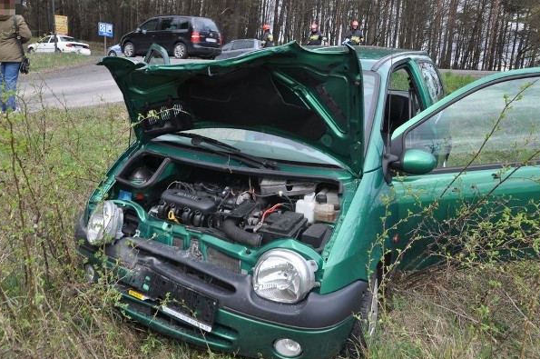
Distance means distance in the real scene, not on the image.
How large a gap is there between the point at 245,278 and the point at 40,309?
39.8 inches

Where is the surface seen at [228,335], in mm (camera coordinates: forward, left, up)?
(2424, 219, -820)

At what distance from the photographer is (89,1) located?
31.6 m

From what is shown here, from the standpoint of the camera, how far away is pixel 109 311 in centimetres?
264

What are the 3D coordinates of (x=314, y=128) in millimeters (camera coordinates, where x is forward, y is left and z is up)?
(2907, -282, 322)

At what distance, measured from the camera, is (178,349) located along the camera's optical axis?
273 centimetres

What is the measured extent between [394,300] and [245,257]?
3.76 ft

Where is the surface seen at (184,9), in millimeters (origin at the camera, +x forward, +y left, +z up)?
(33209, 6139, 12217)

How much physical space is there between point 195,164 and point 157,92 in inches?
23.9

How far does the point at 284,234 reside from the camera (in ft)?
8.39

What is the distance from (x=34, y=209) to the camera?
278cm

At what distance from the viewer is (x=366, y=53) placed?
156 inches

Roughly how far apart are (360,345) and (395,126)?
220 cm

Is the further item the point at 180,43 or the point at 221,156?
the point at 180,43

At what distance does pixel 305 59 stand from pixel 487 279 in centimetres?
181

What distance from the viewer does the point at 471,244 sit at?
2.71 metres

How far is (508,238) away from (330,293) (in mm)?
1480

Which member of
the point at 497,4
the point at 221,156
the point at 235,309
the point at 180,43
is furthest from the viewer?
the point at 497,4

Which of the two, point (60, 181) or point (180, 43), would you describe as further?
point (180, 43)

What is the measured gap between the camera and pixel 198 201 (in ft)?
9.75

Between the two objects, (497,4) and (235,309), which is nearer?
(235,309)

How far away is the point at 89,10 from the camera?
36.9 metres

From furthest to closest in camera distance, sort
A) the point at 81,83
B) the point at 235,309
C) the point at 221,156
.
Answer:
the point at 81,83 > the point at 221,156 > the point at 235,309
